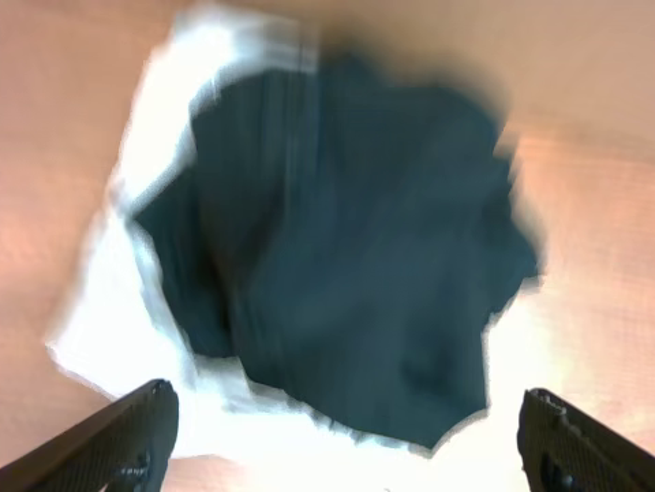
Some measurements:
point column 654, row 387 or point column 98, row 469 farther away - point column 654, row 387
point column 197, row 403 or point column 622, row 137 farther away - point column 622, row 137
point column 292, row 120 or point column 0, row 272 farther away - point column 0, row 272
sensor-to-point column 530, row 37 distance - 30 cm
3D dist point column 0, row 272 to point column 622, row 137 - 55 cm
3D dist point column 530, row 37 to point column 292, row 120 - 18 cm
